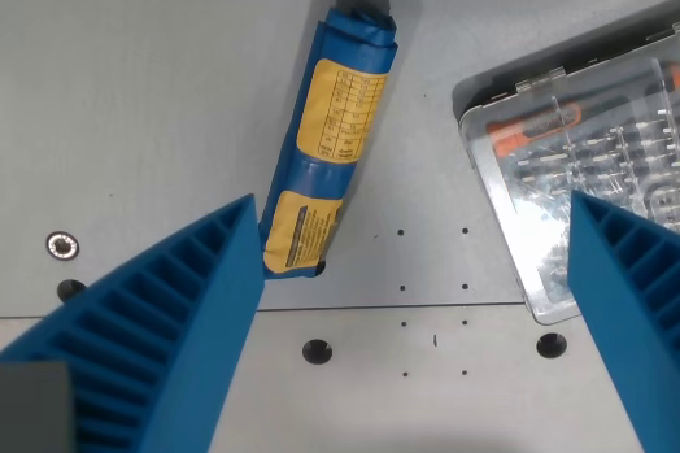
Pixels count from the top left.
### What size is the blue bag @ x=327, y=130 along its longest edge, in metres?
around 0.151 m

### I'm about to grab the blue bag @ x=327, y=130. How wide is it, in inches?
around 1.5 in

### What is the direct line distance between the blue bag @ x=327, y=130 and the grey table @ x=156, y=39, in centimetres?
around 9.8 cm

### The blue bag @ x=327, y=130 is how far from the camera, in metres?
around 0.379 m

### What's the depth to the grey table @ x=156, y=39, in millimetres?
around 390 mm

